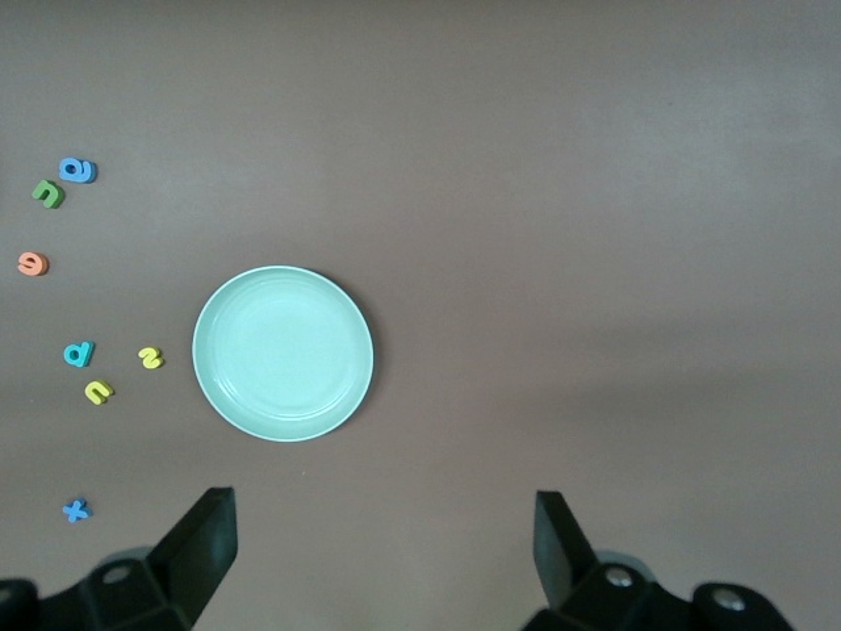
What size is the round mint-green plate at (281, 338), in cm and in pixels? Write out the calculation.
Actual span ≈ 19.8 cm
Opposite edges: (193, 353), (372, 353)
Span in the image = 372 - 193 = 179 px
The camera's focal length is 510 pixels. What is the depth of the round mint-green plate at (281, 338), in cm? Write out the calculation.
Distance from the camera = focal length × actual span / span in the image = 510 × 19.8 / 179 = 56.4 cm
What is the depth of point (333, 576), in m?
0.634
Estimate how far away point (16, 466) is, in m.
0.607
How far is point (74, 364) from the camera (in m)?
0.579
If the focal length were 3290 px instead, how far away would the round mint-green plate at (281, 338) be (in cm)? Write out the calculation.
Distance from the camera = focal length × actual span / span in the image = 3290 × 19.8 / 179 = 363.9 cm
